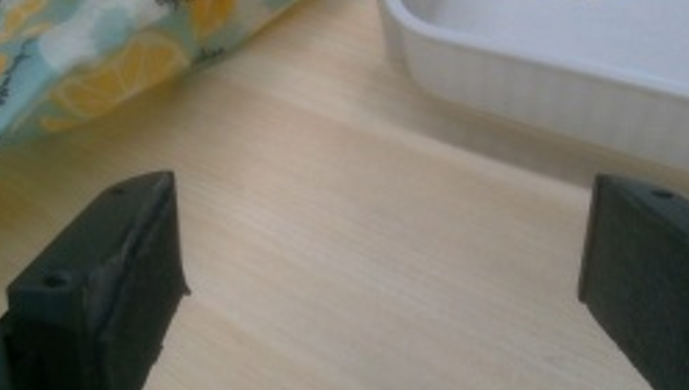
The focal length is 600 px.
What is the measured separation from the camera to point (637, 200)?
0.289 ft

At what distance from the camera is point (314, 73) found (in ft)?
0.777

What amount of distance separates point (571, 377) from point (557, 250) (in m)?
0.037

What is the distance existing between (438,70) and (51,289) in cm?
15.6

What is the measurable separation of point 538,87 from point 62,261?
150 millimetres

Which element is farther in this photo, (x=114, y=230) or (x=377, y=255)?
(x=377, y=255)

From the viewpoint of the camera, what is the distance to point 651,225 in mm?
84

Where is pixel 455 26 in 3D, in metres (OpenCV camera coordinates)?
(0.043, -0.066, 0.234)

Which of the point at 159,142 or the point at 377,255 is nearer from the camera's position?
the point at 377,255

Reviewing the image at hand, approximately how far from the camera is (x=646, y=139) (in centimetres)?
18.1

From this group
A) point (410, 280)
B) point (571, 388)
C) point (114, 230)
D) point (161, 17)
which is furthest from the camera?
point (161, 17)

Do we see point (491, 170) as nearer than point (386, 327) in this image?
No

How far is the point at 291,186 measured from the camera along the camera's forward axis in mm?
211

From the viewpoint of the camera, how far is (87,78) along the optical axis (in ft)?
0.671

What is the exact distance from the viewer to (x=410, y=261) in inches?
7.44

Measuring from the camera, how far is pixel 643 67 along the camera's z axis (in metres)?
0.211

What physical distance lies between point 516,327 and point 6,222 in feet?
0.605

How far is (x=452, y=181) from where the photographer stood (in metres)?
0.201

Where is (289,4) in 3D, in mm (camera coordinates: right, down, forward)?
(-23, -80, 249)

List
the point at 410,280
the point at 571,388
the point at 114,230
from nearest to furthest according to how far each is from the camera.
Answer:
1. the point at 114,230
2. the point at 571,388
3. the point at 410,280

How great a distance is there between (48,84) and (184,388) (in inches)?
4.33

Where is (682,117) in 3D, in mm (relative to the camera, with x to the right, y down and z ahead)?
(93, -21, 167)

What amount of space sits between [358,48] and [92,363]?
19.2cm
